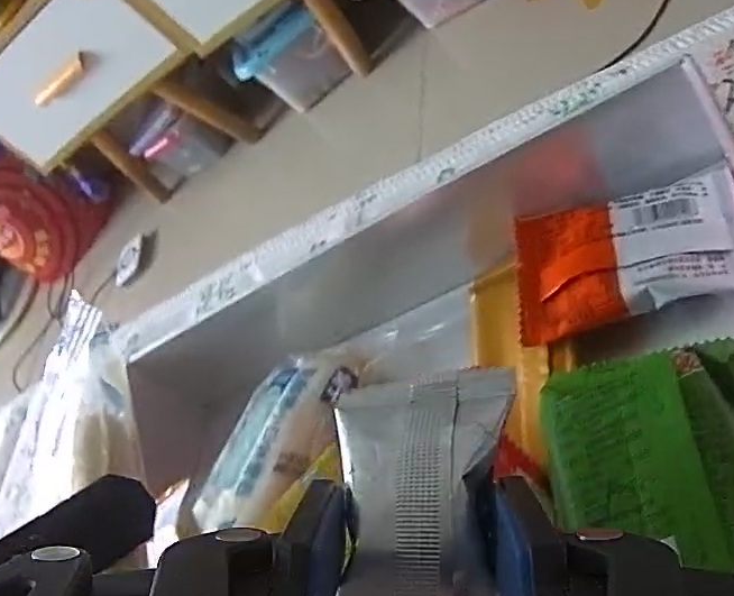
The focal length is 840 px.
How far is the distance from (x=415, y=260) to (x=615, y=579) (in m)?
0.21

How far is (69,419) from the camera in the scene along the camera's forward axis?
0.45 m

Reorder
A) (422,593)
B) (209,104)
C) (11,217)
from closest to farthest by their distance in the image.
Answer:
(422,593), (209,104), (11,217)

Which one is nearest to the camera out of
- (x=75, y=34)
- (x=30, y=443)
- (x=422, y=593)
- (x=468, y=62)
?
(x=422, y=593)

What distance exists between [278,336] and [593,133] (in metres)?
0.14

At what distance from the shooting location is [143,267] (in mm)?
1305

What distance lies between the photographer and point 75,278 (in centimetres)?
148.2

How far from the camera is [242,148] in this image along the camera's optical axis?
1.30 metres

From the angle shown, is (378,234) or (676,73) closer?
(676,73)

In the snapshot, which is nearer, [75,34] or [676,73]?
[676,73]

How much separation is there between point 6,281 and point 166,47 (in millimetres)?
806

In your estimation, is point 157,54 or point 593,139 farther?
point 157,54

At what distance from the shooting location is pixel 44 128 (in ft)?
4.03

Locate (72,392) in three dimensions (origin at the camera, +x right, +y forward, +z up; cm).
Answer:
(-17.2, 46.5, -5.4)

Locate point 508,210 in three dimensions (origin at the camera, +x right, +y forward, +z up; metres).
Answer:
(0.046, 0.272, 0.029)

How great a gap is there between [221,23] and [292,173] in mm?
229

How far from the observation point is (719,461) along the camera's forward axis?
161mm

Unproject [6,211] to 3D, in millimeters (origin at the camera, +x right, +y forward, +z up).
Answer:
(-665, 1438, 157)

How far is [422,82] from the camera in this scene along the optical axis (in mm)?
1047

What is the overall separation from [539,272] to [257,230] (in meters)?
0.90

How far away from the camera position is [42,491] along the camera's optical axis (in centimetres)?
43.3

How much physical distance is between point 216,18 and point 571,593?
3.544 feet

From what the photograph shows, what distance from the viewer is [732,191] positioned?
0.24 metres
